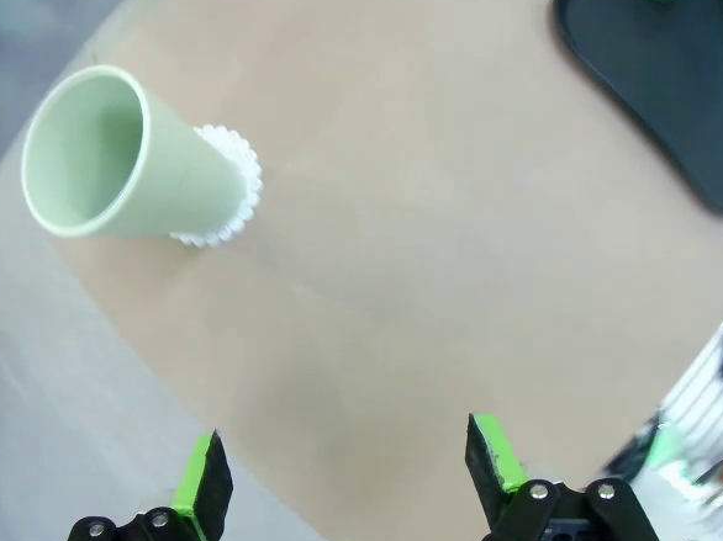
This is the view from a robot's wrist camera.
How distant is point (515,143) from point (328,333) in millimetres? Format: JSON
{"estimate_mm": 202}

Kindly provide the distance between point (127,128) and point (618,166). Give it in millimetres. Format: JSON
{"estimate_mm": 357}

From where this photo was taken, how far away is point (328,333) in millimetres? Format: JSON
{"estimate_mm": 332}

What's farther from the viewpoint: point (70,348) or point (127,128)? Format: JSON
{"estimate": "point (70,348)"}

